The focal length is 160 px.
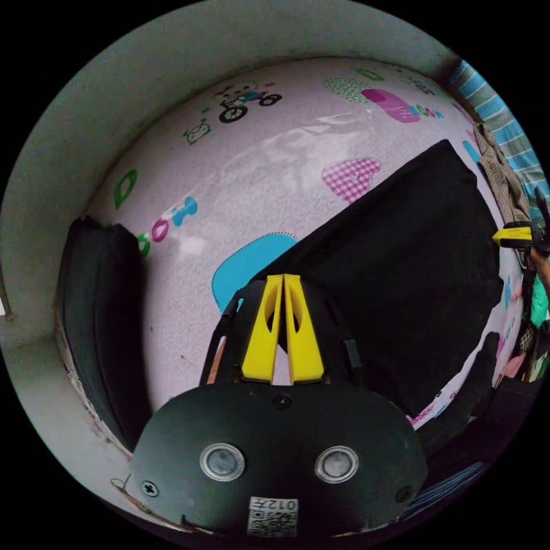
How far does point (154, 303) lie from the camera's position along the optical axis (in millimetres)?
202

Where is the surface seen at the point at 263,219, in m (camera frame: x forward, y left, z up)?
(0.181, 0.016, 0.070)

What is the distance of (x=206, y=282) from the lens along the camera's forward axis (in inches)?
7.50

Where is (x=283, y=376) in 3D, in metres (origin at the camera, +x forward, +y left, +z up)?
(0.185, -0.008, -0.124)

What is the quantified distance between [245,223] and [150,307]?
0.644 feet

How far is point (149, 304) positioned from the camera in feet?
0.668

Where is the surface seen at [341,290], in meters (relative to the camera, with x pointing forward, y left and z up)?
(0.183, -0.077, -0.012)

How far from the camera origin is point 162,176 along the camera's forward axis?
0.196 meters

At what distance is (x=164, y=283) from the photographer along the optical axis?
19.9 cm

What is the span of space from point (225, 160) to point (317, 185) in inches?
5.24

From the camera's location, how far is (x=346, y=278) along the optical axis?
18.2 centimetres

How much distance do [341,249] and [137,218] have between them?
327mm

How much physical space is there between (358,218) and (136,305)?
345 mm

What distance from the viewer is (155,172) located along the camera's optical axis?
0.650 ft

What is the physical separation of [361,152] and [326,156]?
0.055m

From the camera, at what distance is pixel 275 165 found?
0.177 m

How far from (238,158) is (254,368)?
241 millimetres

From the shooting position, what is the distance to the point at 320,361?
2.61 inches
